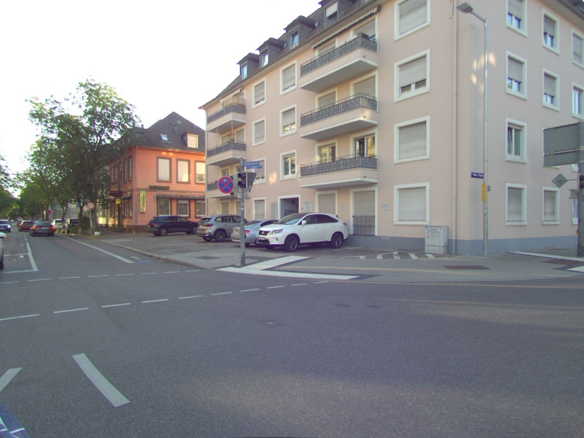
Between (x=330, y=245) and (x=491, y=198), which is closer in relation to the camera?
(x=491, y=198)

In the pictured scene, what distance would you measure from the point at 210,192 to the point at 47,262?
1608 cm

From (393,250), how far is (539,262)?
5.04 metres

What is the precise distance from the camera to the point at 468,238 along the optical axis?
13.9m

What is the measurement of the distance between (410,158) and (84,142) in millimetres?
29595

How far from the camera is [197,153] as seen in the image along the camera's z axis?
37936 millimetres

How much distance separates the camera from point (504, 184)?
1518 centimetres

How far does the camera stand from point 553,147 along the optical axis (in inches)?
607

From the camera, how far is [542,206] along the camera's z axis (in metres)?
17.0

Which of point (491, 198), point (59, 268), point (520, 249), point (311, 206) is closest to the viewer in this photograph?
point (59, 268)

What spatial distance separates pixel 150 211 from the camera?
35.4 meters

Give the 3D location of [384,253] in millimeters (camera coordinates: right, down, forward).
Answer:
(3737, 1368, 14886)

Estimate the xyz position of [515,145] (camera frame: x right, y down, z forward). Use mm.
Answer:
(9391, -2997, 15754)

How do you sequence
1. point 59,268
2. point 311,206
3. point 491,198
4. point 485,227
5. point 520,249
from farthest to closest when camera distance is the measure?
point 311,206 → point 520,249 → point 491,198 → point 485,227 → point 59,268

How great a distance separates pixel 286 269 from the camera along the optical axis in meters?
11.3

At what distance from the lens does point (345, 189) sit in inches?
740

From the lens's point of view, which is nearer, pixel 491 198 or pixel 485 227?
pixel 485 227

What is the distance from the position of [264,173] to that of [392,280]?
16668mm

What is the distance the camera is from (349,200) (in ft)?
61.0

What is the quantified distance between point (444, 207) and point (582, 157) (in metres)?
5.38

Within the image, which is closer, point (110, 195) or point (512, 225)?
point (512, 225)

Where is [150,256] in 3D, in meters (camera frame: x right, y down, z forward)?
(-6.41, 1.62, 16.21)

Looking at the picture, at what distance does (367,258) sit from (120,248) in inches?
584
